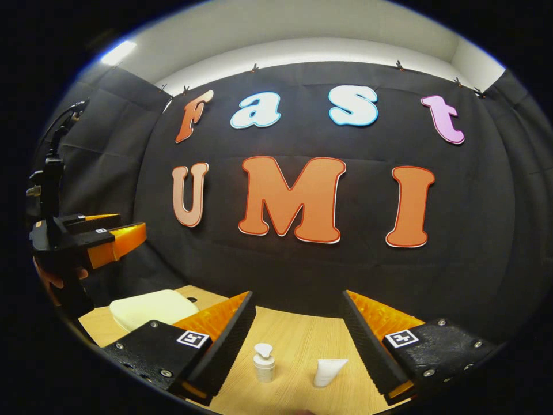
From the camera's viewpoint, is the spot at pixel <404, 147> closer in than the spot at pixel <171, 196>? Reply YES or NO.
YES.
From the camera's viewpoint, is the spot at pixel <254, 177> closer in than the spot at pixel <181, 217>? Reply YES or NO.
YES.
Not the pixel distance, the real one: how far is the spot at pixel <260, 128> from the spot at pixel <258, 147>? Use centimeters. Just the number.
8.7
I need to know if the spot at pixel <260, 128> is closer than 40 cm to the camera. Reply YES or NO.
NO.
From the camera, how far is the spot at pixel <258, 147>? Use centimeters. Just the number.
59.7
